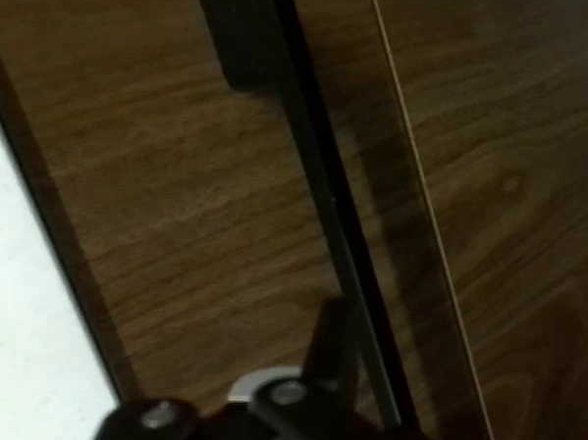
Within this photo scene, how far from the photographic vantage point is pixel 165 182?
0.762 feet

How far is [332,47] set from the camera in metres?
0.281

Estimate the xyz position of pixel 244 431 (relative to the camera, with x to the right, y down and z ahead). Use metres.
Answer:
(-0.007, 0.033, 0.114)

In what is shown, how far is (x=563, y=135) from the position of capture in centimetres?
39.3

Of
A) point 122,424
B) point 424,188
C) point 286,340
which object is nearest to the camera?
point 122,424

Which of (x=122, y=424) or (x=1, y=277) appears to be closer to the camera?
(x=122, y=424)

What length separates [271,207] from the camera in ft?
0.845

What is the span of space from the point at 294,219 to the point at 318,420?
0.525 feet

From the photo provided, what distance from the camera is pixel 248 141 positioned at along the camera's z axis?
25.3cm

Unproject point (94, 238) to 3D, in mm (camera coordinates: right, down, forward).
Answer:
(-55, 6, 217)

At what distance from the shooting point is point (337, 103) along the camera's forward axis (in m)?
0.280

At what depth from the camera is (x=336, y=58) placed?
281mm

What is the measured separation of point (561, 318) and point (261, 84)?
0.775 feet

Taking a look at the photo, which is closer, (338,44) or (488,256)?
(338,44)

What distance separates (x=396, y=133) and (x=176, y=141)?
104 mm

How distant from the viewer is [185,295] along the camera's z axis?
234 millimetres

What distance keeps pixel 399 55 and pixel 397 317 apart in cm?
11.1
